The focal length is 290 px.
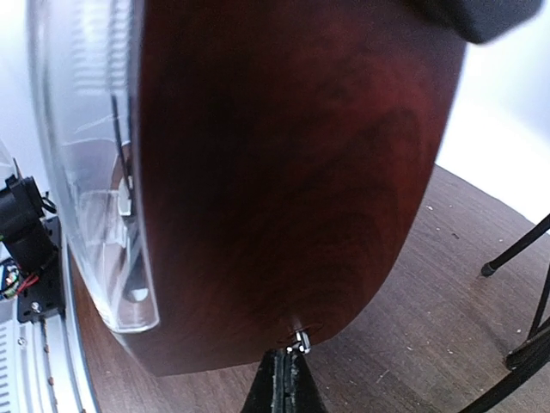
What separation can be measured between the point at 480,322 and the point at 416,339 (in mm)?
95

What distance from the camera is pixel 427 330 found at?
0.875ft

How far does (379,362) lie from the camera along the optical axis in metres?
0.241

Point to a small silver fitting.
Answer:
(302, 340)

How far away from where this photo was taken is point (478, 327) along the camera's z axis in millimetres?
262

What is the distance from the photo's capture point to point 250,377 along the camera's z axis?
22.9 centimetres

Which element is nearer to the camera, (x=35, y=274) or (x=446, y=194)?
(x=35, y=274)

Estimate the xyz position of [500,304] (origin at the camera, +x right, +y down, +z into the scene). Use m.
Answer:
(0.284, 0.128, 0.284)

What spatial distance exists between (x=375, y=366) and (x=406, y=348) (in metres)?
0.041

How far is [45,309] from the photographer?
0.245 m

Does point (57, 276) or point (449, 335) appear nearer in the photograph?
point (449, 335)

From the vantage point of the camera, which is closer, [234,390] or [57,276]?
[234,390]

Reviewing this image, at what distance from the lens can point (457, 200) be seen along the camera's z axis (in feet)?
1.546

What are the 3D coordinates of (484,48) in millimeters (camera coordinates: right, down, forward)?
(413, -313, 427)

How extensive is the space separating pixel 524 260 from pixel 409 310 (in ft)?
0.828

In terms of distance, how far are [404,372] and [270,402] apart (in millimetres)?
237

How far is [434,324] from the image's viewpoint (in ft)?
0.891

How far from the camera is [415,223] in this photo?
0.415 meters
